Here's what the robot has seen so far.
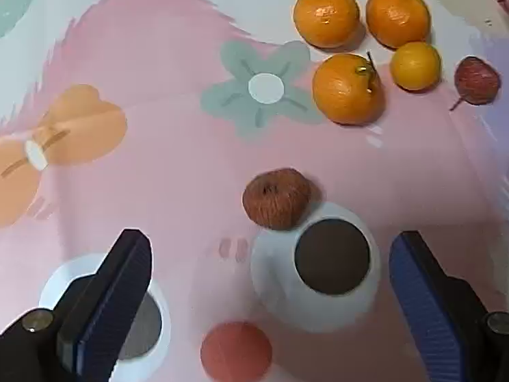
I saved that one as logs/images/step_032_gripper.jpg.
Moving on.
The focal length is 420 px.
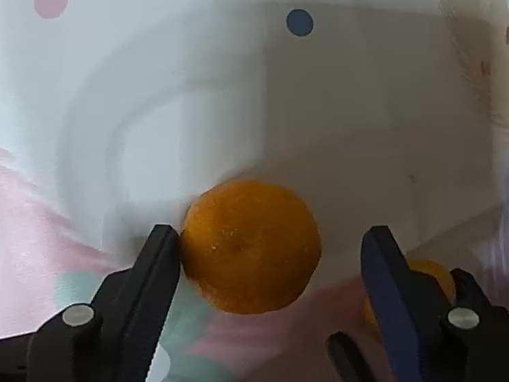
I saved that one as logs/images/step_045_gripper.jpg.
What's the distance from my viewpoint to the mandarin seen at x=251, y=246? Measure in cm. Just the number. 10.8
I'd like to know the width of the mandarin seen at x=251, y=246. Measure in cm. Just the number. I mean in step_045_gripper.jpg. 3.9
